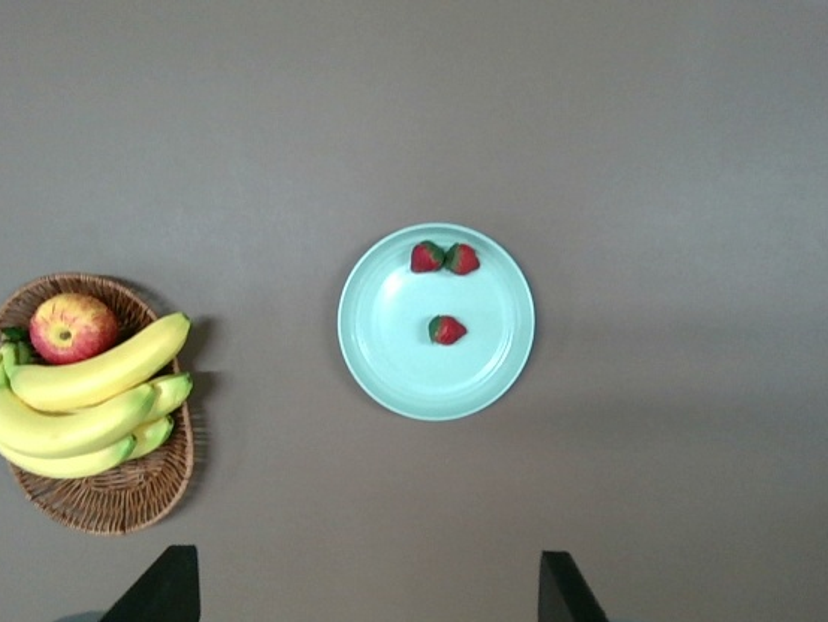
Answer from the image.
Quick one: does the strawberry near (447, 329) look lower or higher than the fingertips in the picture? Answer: higher
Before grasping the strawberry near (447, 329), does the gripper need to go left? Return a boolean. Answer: false
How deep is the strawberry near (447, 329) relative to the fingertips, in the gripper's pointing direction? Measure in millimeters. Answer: 423
